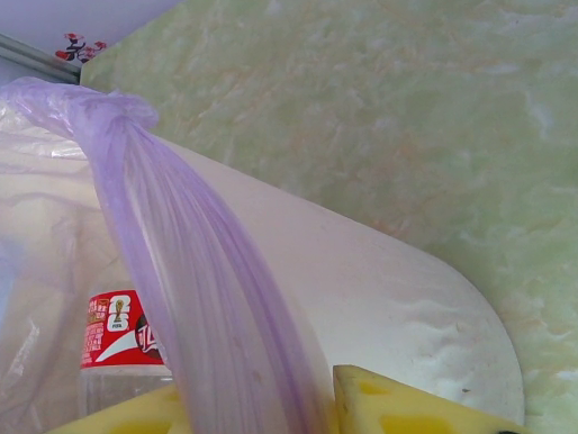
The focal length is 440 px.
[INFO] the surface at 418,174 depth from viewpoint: 36 cm
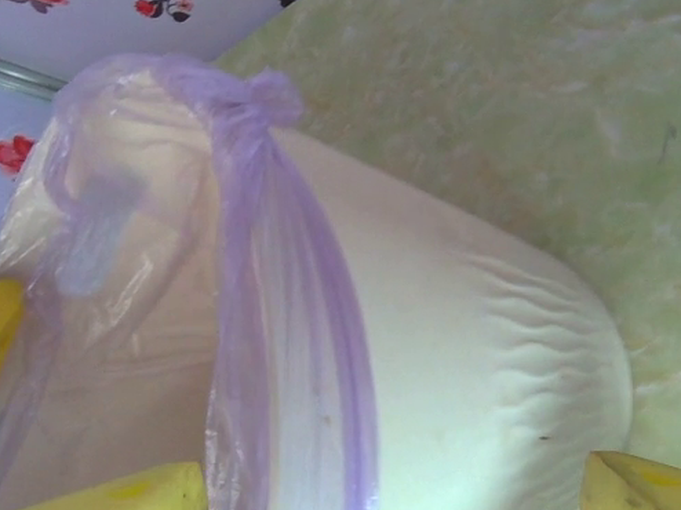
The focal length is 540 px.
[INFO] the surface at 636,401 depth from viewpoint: 32 cm
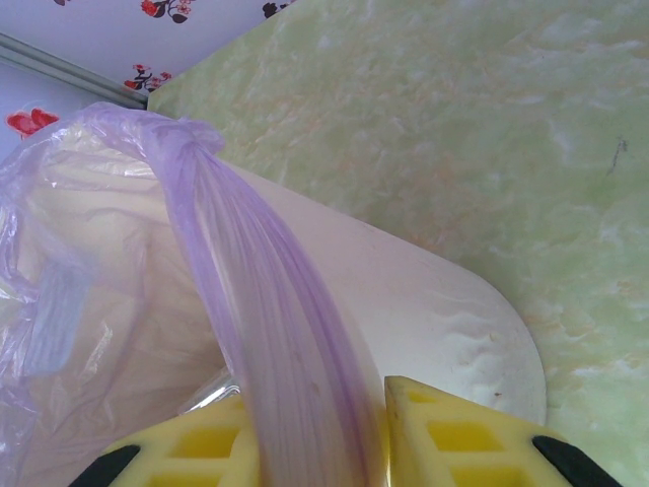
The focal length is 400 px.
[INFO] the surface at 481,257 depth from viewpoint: 34 cm
